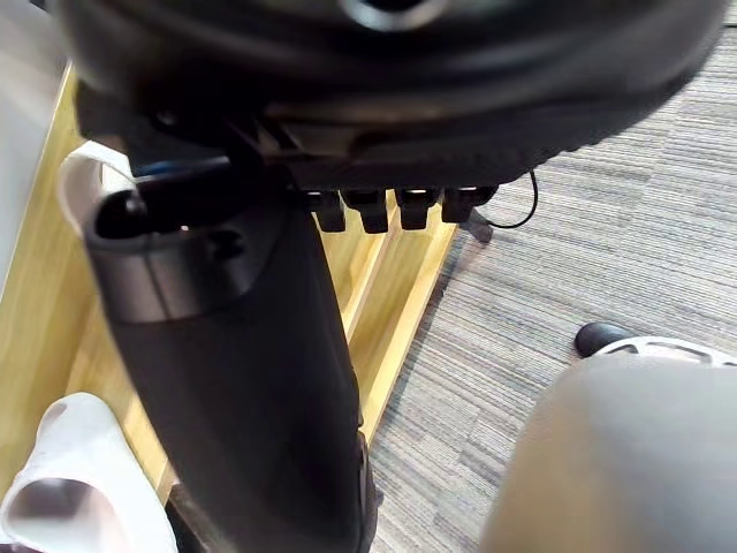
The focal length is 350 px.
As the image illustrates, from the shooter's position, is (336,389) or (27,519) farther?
(27,519)

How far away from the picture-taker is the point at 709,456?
9.1 cm

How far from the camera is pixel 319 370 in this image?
0.061 metres

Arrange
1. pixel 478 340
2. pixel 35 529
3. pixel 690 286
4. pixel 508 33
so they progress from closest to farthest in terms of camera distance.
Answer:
pixel 508 33, pixel 35 529, pixel 690 286, pixel 478 340

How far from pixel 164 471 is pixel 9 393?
22.0 centimetres

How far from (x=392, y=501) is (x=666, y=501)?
66.1 centimetres

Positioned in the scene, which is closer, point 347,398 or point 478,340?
point 347,398

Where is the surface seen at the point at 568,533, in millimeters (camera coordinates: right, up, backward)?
(47, -62, -84)

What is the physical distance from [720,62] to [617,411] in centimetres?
66.2

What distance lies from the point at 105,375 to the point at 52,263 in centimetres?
12.3

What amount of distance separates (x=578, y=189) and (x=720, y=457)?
1.823ft

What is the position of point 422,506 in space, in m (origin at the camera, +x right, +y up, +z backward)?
(0.082, -0.397, -0.610)

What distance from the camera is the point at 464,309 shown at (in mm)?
624

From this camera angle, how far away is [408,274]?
1.850 ft

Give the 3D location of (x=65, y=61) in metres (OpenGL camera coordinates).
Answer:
(-0.302, 0.213, -0.325)

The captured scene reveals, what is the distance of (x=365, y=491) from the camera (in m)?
0.081

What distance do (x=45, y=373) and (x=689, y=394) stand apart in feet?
1.721

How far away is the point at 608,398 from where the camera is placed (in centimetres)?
11.7

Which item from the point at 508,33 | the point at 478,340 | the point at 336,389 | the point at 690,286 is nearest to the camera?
the point at 508,33

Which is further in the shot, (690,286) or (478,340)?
(478,340)

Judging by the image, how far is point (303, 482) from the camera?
0.061 m

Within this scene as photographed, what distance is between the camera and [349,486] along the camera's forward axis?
0.069m

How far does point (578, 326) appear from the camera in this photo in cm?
52.9
